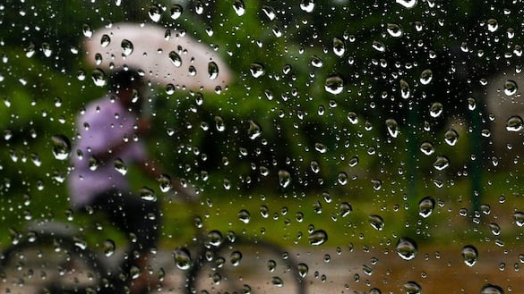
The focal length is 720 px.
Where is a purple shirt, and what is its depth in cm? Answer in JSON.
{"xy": [99, 141], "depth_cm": 411.5}
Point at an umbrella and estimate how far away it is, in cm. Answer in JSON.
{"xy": [157, 55], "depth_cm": 406.8}
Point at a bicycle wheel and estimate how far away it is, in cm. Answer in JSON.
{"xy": [246, 291], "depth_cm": 418.9}
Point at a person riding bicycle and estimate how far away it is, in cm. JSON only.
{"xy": [112, 186], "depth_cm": 414.4}
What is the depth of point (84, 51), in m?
4.07
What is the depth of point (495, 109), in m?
4.08
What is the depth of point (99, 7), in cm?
407.4
